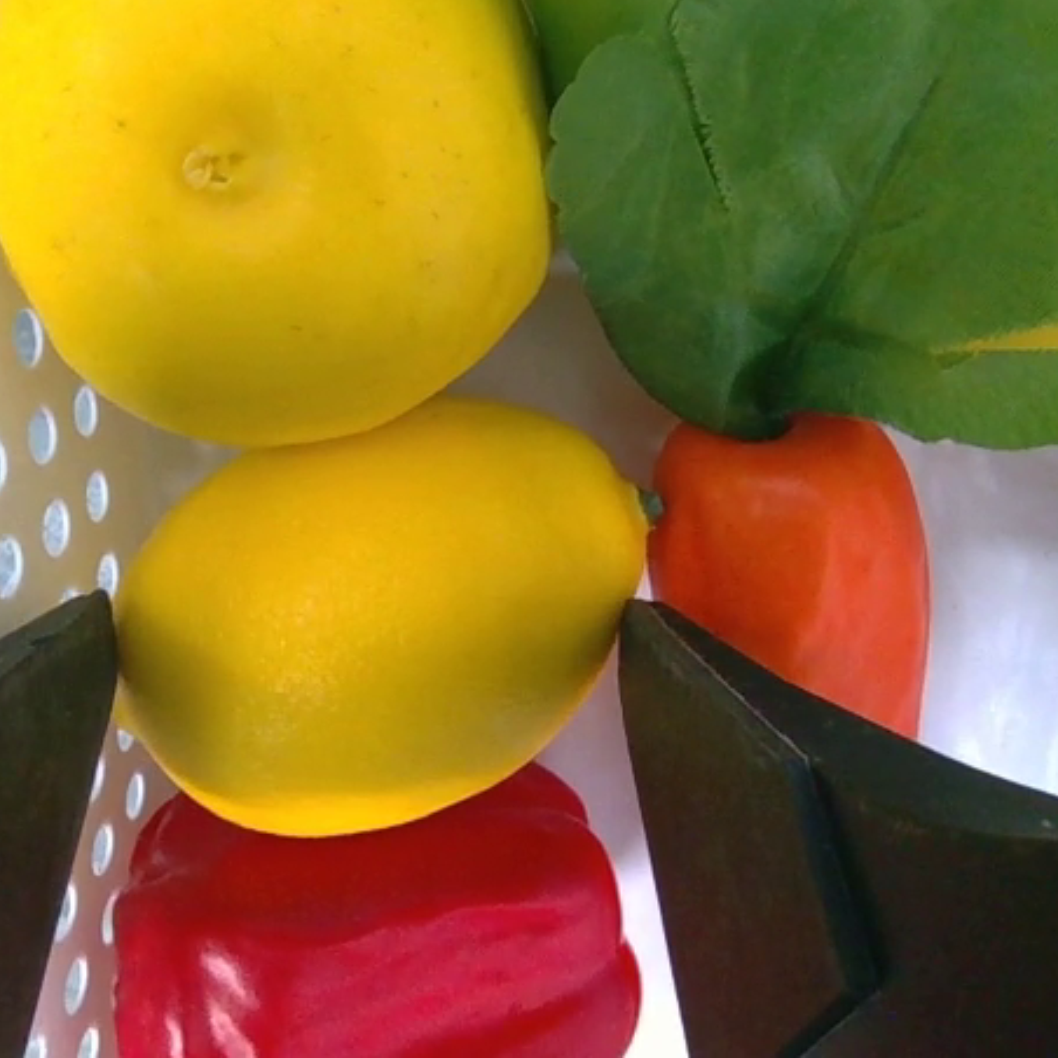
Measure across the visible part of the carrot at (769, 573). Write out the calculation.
Actual span: about 4.0 cm
Endpoints: (650, 569), (929, 580)
Span in the image = sqrt((929 - 650)^2 + (580 - 569)^2) = 279 px
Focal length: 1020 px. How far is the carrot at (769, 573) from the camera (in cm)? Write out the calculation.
Depth = focal length * actual span / span in the image = 1020 * 4.0 / 279 = 14.6 cm
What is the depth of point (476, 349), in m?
0.129
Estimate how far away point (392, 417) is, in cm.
13.6
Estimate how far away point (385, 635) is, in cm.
13.5
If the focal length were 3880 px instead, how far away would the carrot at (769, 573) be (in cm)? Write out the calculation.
Depth = focal length * actual span / span in the image = 3880 * 4.0 / 279 = 55.6 cm
